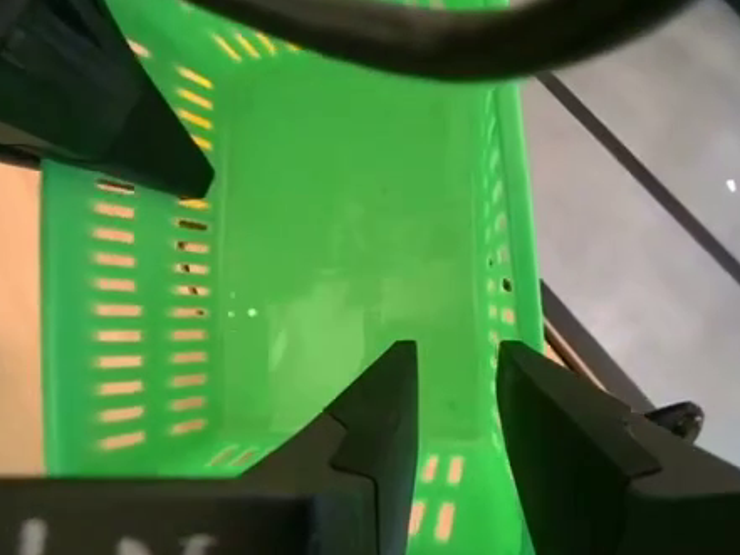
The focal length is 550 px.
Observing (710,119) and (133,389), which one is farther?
(710,119)

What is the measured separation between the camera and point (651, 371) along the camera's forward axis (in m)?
1.464

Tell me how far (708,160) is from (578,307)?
0.919 metres

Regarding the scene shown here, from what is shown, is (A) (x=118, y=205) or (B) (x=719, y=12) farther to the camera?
(B) (x=719, y=12)

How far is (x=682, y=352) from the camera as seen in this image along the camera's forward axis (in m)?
1.515

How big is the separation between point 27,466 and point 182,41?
0.910 feet

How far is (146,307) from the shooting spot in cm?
19.5

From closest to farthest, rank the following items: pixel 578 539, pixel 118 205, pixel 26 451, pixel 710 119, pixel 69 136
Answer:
pixel 578 539 < pixel 69 136 < pixel 118 205 < pixel 26 451 < pixel 710 119

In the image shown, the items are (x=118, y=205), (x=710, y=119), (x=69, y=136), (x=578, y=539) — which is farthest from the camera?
(x=710, y=119)

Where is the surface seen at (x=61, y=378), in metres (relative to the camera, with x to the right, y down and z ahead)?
(-0.090, 0.030, 0.162)

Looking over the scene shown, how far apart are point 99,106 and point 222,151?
0.249ft

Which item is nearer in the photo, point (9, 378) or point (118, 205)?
point (118, 205)

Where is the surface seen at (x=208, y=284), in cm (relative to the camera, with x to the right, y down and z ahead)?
(-6.6, 0.3, 22.5)

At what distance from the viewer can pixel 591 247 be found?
63.10 inches

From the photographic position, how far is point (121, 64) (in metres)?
0.159

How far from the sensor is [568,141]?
176.8 cm

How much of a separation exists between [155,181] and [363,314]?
3.40 inches

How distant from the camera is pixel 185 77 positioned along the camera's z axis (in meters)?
0.214

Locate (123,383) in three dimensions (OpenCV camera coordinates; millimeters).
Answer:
(-82, 35, 183)

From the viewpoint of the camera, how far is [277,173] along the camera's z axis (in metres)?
0.223

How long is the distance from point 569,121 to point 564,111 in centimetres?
4.5

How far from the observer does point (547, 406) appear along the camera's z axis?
7.7cm
